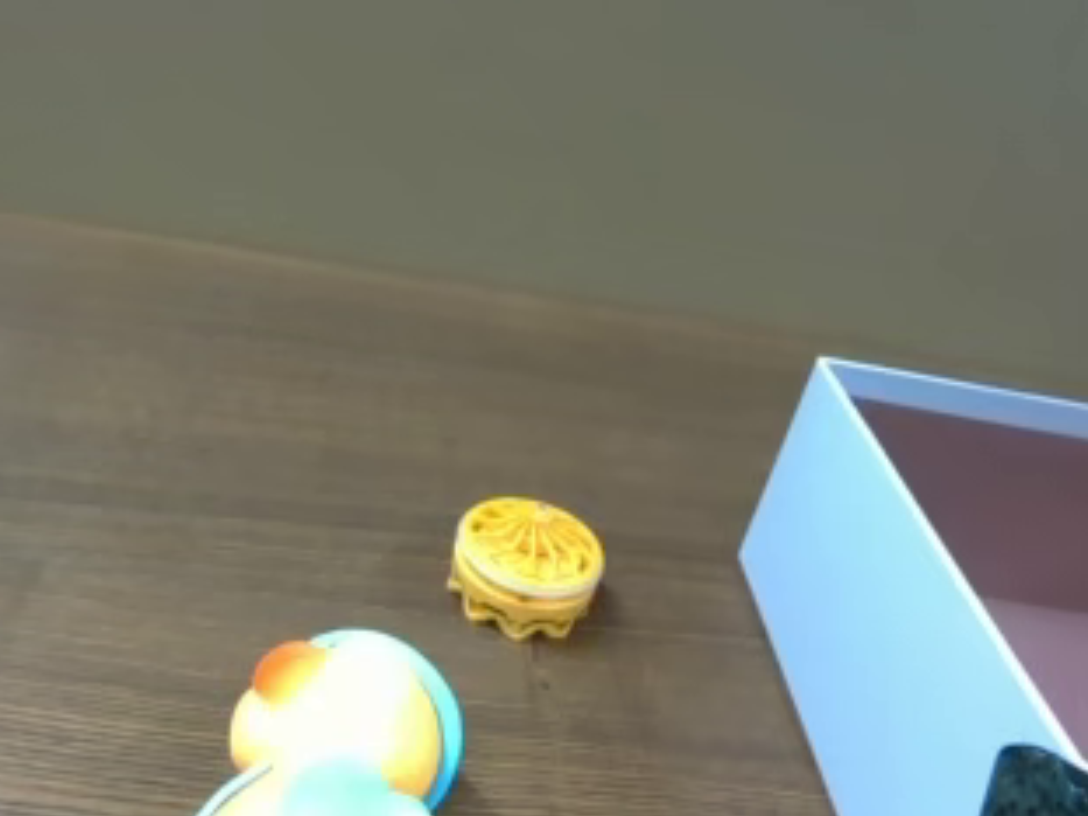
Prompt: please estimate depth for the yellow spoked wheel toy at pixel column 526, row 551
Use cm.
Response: 38.4 cm

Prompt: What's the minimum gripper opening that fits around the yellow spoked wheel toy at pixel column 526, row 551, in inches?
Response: 2.0 in

